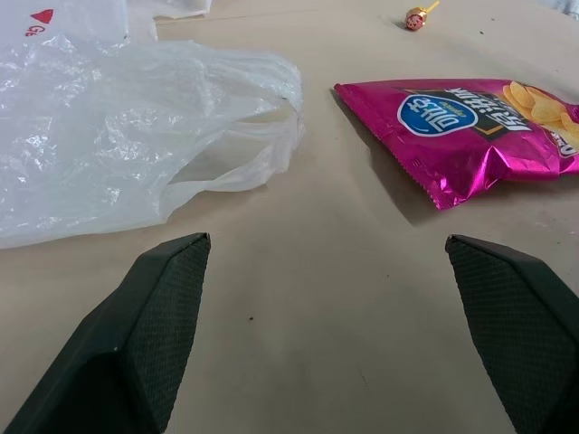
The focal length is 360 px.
### Depth to point (497, 370), please. [centimeters] Round it. Don't use digits.
Eight centimetres

### Where along the depth axis is point (158, 283), counting from the camera (centimeters)? Round it. Don't use digits.
Seven centimetres

### What's the depth of point (412, 202) in this frame (centimeters)? Round it. Don't use digits.
Nineteen centimetres

### Please tell me the depth of point (440, 172) as seen from the camera. [centimeters] Round it. Don't use digits.
Nineteen centimetres

### For this image, determine the depth of point (554, 241). [centimeters] Round it. Don't use digits.
Nineteen centimetres

### How much distance separates the camera from point (158, 319) (centimeters)? Round it. Don't use digits.
Seven centimetres

